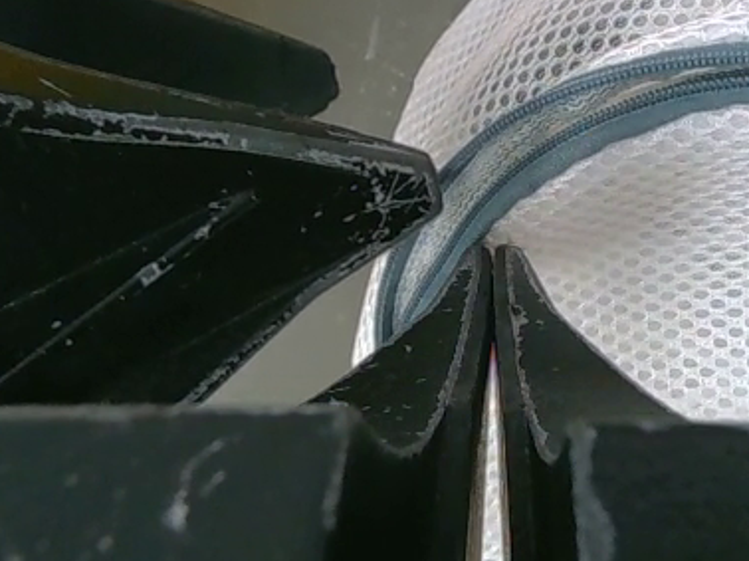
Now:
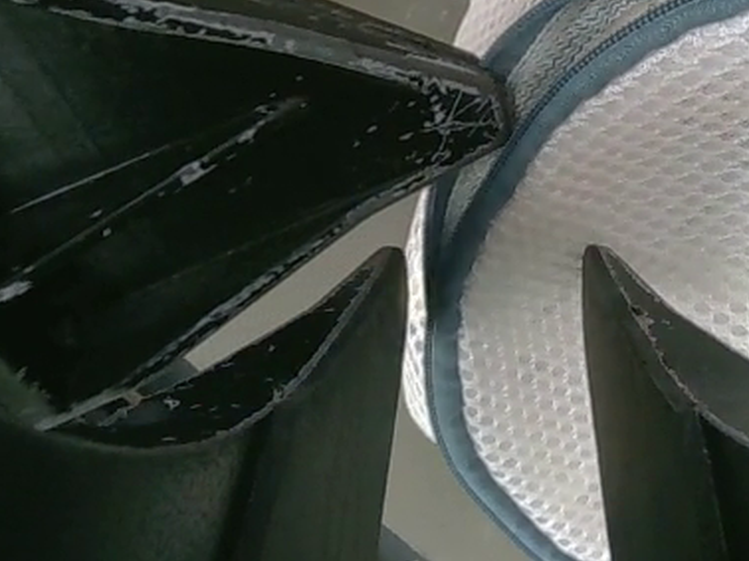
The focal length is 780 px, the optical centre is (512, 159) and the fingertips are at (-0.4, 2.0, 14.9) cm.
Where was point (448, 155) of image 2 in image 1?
[388, 232]
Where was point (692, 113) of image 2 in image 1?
[613, 207]
